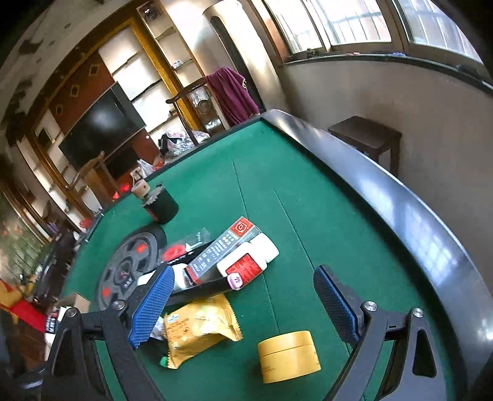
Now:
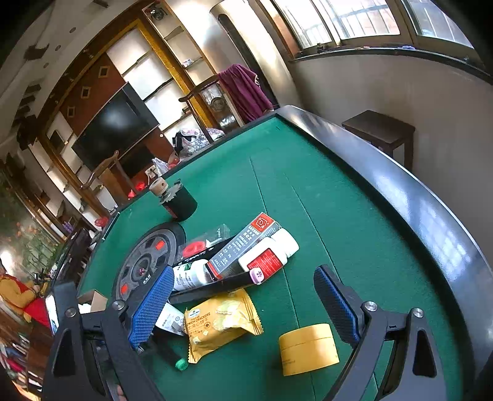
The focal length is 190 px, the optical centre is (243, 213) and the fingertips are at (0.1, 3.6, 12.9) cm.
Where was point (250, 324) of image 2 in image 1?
[229, 329]
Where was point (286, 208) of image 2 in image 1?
[267, 213]
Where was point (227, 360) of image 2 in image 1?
[207, 367]
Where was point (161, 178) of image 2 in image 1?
[143, 181]
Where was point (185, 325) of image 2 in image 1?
[165, 330]
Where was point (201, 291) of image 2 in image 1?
[180, 295]
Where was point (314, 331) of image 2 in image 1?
[294, 338]
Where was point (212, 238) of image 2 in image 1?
[192, 242]
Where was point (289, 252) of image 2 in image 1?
[269, 257]
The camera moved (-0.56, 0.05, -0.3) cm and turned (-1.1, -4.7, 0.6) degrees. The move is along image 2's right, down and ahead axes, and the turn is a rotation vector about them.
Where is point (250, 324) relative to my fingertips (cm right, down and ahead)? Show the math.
Match in image 1: (229, 329)
Lens distortion: too large to triangulate
Estimated depth ≈ 14.5 cm
Right of the camera ≈ 0.6 cm
Down from the camera ≈ 9.7 cm
Offset = (right, down, depth) - fingertips = (0.6, 9.7, 14.5) - (0.1, 3.6, 12.9) = (0.5, 6.1, 1.6) cm
Between the fingers? no
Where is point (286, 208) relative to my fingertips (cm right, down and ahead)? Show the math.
Match in image 1: (267, 213)
Lens distortion: small
Without the rotation = (267, 213) rotated by (1.1, 4.7, -0.6) degrees = (283, 209)
Disparity in x = 283 - 286 = -3 px, too small to triangulate
Estimated depth ≈ 24.9 cm
Right of the camera ≈ 5.8 cm
Down from the camera ≈ -0.6 cm
Offset = (right, down, depth) - fingertips = (5.8, -0.6, 24.9) - (0.1, 3.6, 12.9) = (5.7, -4.2, 12.0) cm
Between the fingers? no
